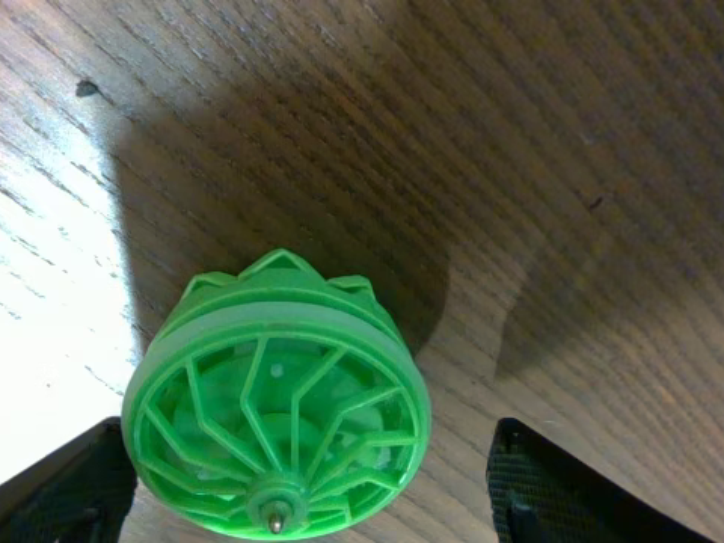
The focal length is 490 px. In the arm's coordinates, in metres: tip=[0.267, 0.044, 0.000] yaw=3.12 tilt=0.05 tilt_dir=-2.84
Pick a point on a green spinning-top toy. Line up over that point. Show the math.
Green spinning-top toy: at (276, 400)
Spot straight below the gripper: (298, 446)
Error right in the picture ≈ -0.004 m
Error up in the picture ≈ 0.020 m
Picture right, in the arm's axes = (cos(yaw), sin(yaw)) = (cos(3.12), sin(3.12)) = (-1.000, 0.022)
Picture up, in the arm's axes = (-sin(yaw), cos(yaw)) = (-0.022, -1.000)
Move = error right * picture right + error up * picture up = -0.004 * (-1.000, 0.022) + 0.020 * (-0.022, -1.000) = (0.004, -0.020) m
Goal = tip + move = (0.267, 0.044) + (0.004, -0.020) = (0.271, 0.024) m
Length of the move = sqrt(0.004^2 + (-0.020)^2) = 0.02040 m
Lined up to begin with (within 0.02 m)? 0.02040 >= 0.02, so no
